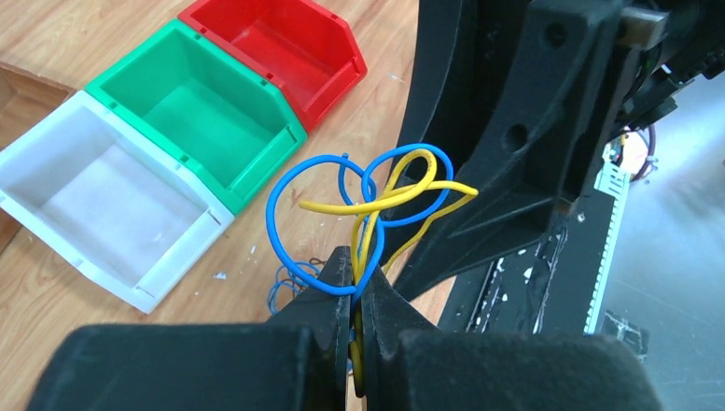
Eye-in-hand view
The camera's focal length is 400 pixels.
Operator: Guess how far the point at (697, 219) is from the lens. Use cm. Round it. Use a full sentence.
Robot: The distance between the lens and the point at (697, 219) is 53 cm.
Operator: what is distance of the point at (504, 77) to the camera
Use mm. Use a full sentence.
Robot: The point at (504, 77) is at a depth of 158 mm.
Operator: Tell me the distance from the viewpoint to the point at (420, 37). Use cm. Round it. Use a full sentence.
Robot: In camera coordinates, the point at (420, 37) has a depth of 16 cm.
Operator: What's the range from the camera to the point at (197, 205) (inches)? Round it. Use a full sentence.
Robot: The camera sees the point at (197, 205) at a depth of 16 in.
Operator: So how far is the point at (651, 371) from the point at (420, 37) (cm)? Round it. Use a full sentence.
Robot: Going straight from the point at (651, 371) to the point at (420, 37) covers 49 cm.
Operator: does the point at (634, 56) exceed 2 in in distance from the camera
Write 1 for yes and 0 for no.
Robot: 1
